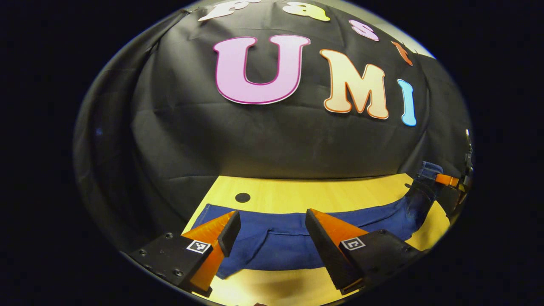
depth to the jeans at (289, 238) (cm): 29.3
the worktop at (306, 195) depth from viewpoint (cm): 47.6
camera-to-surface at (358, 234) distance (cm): 7.6
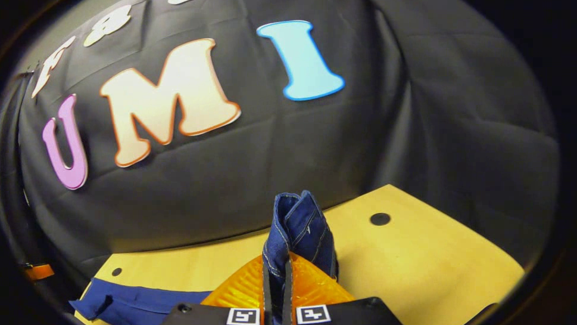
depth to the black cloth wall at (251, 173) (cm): 46.8
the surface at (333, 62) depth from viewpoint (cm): 47.6
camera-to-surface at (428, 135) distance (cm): 63.5
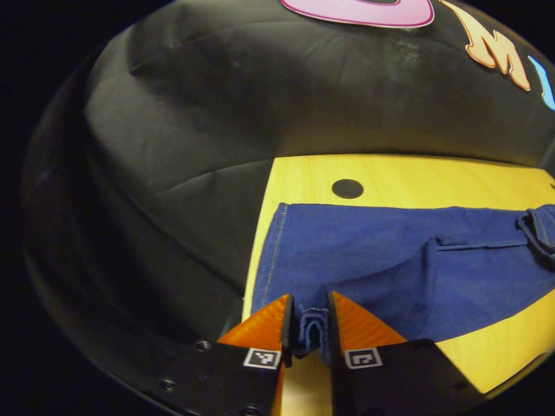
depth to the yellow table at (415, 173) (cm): 34.4
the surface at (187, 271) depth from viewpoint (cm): 49.1
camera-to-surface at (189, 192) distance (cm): 48.4
